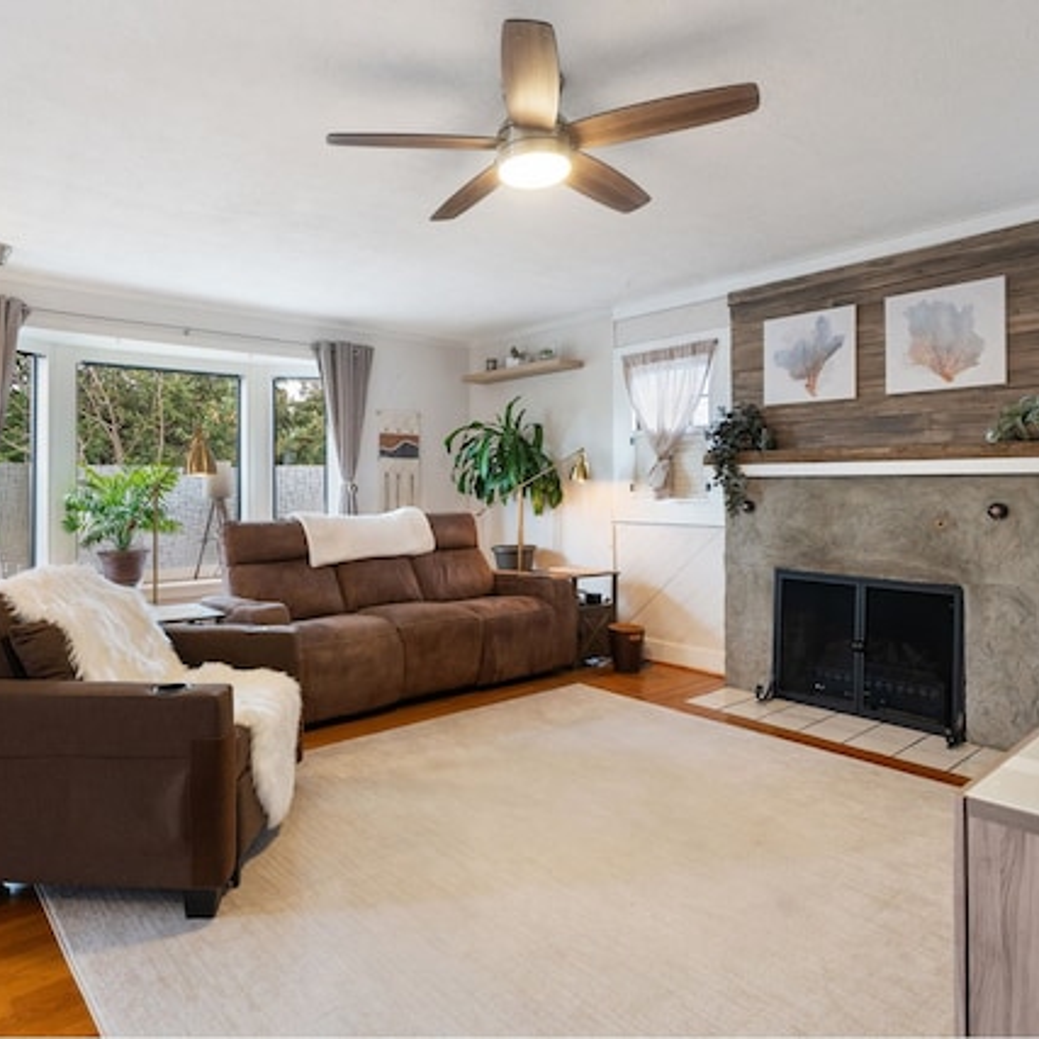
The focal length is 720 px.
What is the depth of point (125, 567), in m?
4.406
